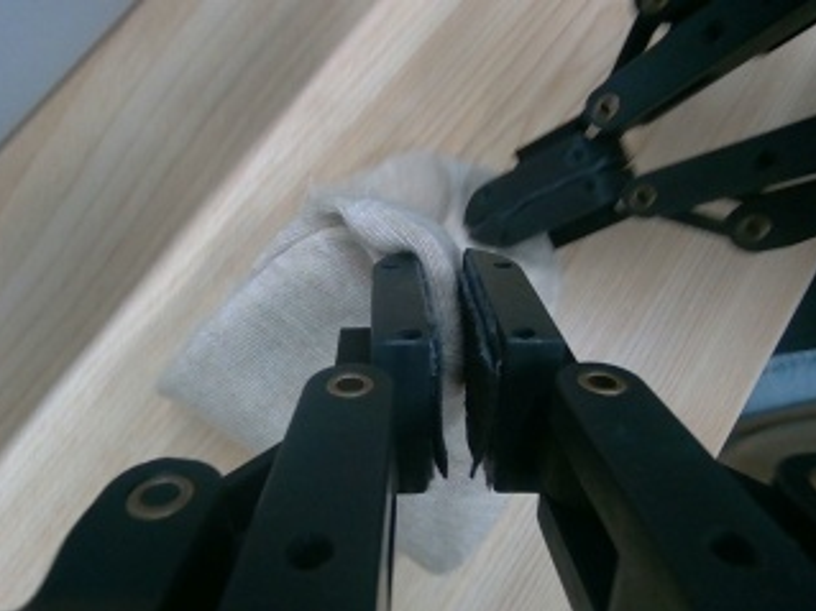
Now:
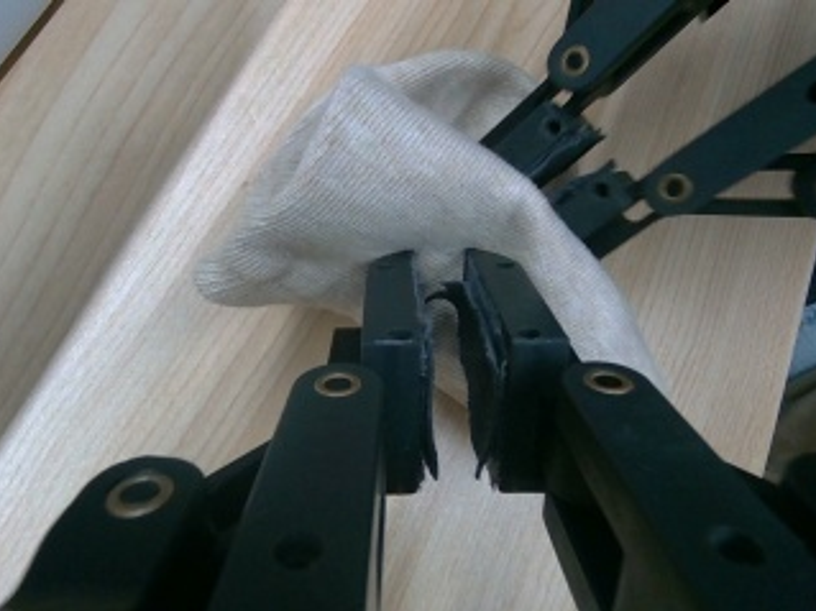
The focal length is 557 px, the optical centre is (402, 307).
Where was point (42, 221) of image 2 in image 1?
[127, 175]
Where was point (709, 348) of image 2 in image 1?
[679, 390]
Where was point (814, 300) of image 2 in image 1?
[783, 351]
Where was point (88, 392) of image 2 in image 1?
[148, 335]
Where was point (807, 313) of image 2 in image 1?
[773, 360]
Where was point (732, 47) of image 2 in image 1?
[769, 119]
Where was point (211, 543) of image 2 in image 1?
on the gripper
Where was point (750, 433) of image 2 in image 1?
hidden
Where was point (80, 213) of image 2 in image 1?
[162, 174]
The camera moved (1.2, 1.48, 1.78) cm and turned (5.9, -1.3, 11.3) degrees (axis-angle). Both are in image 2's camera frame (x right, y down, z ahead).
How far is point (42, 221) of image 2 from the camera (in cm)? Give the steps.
Same point in image 1: (127, 175)
Lens distortion: small
Corrected for the turn = (127, 175) rotated by (-5.9, 1.3, -11.3) degrees = (132, 288)
Disparity in x = 132 - 42 = 90 px
Pixels from centre = 132 - 402 = -270 px
Depth = (focal length * move right - pixels from centre * move ahead) / disparity = (557 * 1.2 - (-270) * 1.78) / 90 = (668.4 - (-480.6)) / 90 = 1149 / 90 = 12.8 cm
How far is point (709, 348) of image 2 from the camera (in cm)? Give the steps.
Same point in image 1: (679, 390)
Lens distortion: small
Corrected for the turn = (679, 390) rotated by (-5.9, 1.3, -11.3) degrees = (716, 391)
Disparity in y = 391 - 348 = 43 px
Pixels from centre = 391 - 307 = 84 px
Depth = (focal length * move down - pixels from centre * move ahead) / disparity = (557 * 1.48 - 84 * 1.78) / 43 = (824.36 - 149.52) / 43 = 674.84 / 43 = 15.7 cm
